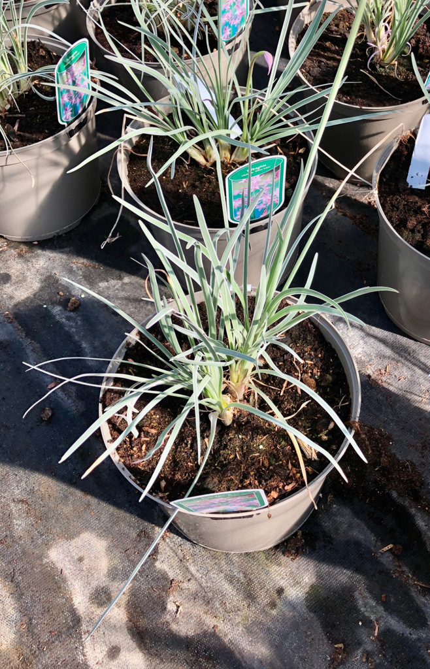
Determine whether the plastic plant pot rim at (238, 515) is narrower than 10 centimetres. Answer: no
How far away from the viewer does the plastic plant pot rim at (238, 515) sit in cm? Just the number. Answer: 52.1
